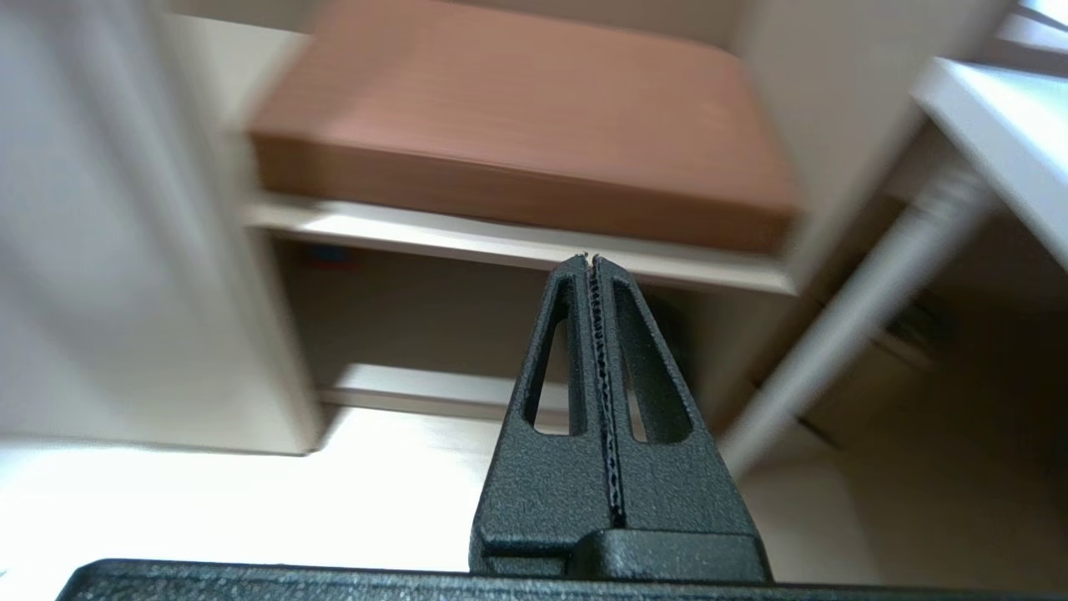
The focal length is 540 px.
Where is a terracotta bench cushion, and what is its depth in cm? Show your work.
Position in the image: (457, 109)
Endpoints: (276, 85), (778, 150)
Apparent size = √((778 − 276)² + (150 − 85)²) = 506 px
True size ≈ 66.1 cm
Distance from the camera = focal length × true size ÷ apparent size = 540 × 66.1 ÷ 506 = 70.5 cm
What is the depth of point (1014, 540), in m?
0.990
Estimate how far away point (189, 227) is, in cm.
52.2
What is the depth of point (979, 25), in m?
0.450
